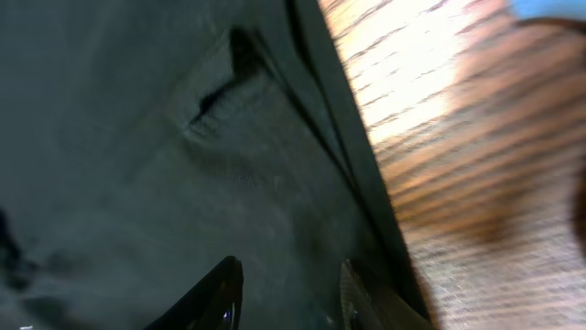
The approach-axis offset between the TCP and the grey-blue garment at pixel (153, 186) is 9 cm.
The lateral offset of the grey-blue garment at pixel (153, 186) from the gripper fingertips is 9 cm to the left.
